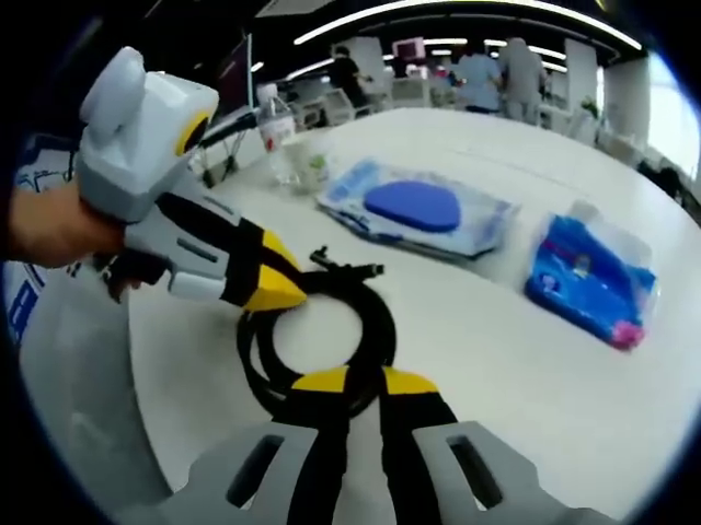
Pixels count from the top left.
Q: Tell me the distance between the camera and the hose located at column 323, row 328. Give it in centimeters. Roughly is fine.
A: Around 16 cm
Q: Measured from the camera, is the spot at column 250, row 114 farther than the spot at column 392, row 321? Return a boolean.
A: True
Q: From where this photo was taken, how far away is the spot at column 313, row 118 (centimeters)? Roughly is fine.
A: Around 349 cm
